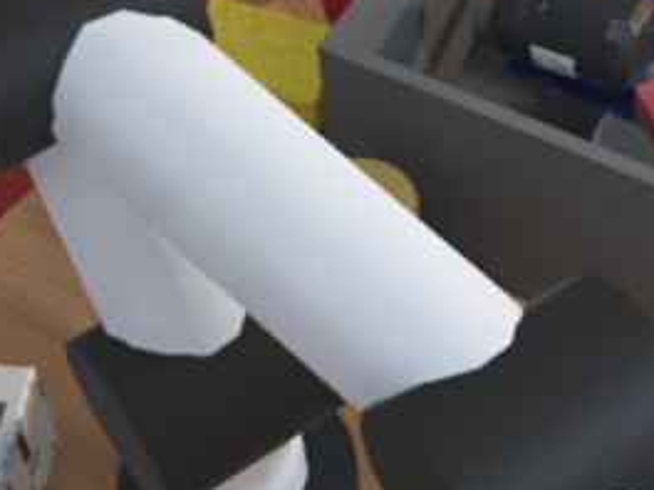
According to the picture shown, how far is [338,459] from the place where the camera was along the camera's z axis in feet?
3.456

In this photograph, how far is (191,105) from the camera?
0.806 meters

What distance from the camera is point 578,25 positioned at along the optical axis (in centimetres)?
107.4

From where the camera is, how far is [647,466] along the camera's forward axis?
75.0 centimetres

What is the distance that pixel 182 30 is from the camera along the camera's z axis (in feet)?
2.733

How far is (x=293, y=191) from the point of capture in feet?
2.591

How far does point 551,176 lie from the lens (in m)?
1.031

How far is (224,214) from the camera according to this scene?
79.4 centimetres
